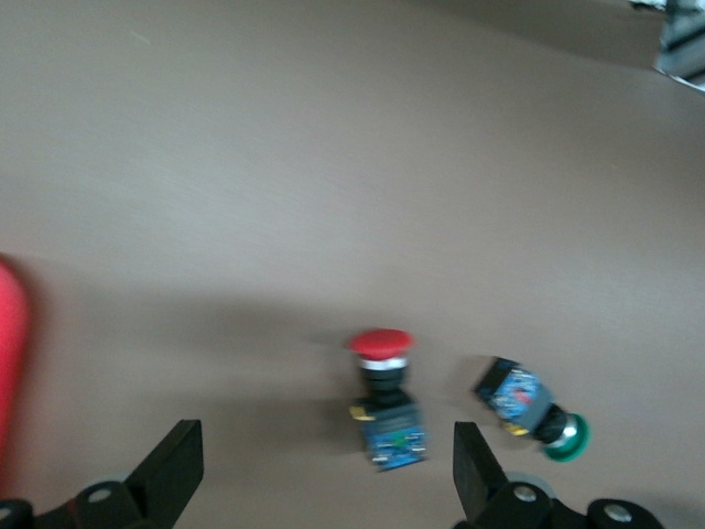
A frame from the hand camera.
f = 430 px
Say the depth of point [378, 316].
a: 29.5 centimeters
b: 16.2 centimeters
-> a
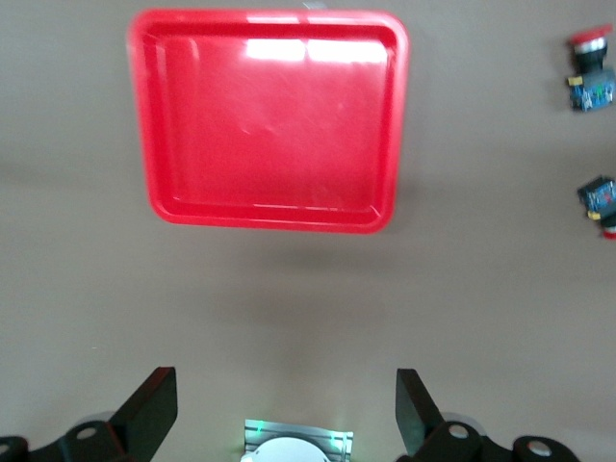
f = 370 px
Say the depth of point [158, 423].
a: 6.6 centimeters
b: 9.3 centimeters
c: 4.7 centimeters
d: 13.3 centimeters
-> d
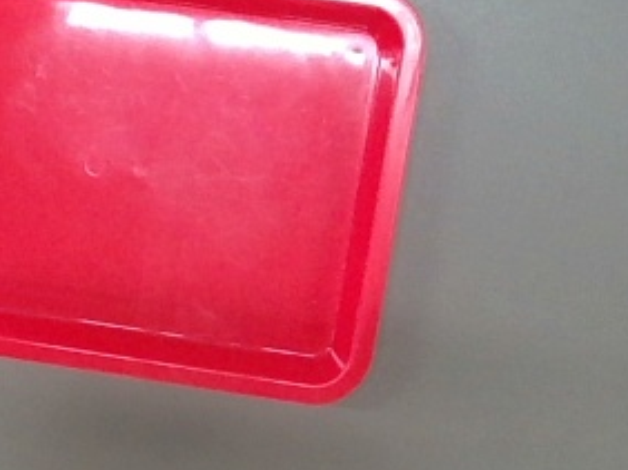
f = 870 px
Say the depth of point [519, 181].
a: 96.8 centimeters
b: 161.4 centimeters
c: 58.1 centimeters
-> c
